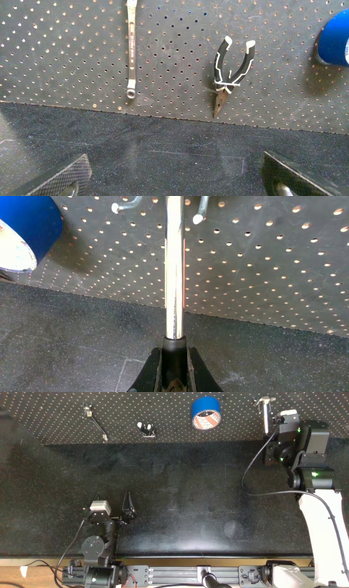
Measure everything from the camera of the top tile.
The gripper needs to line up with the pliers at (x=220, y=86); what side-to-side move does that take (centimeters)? 7.4 centimeters to the right
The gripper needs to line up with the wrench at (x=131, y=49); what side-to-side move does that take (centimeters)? 8.6 centimeters to the left
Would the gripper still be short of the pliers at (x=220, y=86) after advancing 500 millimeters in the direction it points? no
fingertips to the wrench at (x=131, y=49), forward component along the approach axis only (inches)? about 9.6 inches
